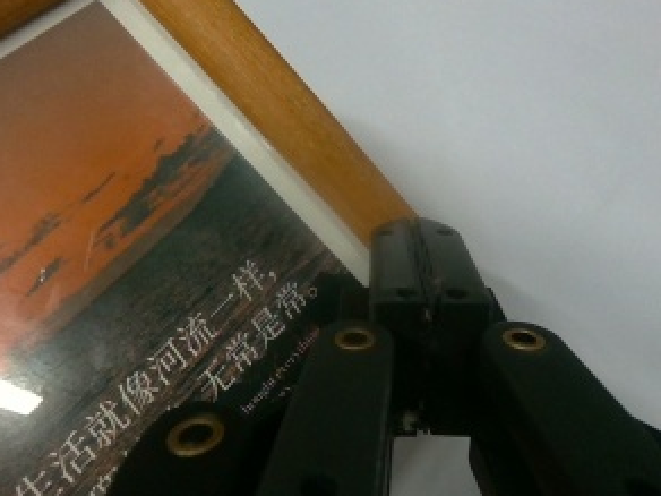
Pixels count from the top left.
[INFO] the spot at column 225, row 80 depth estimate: 9.0 centimeters
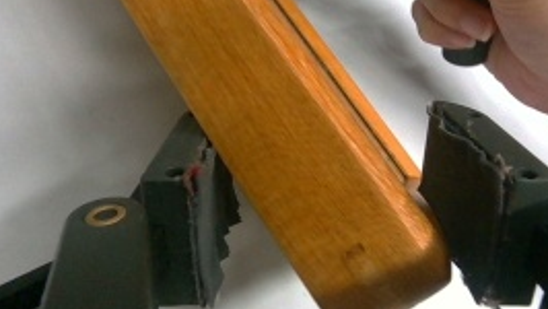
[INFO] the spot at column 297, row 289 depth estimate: 15.1 centimeters
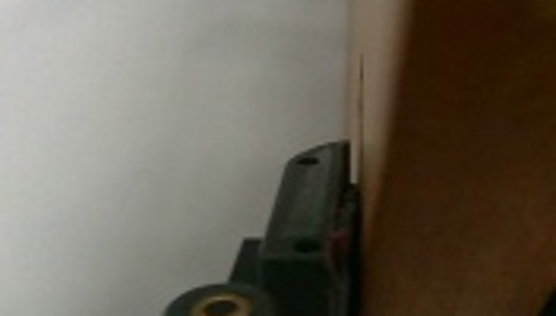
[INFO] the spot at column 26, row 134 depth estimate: 17.2 centimeters
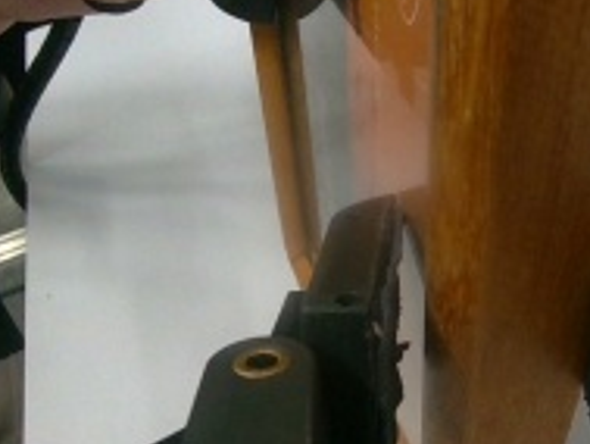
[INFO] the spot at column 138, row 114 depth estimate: 43.1 centimeters
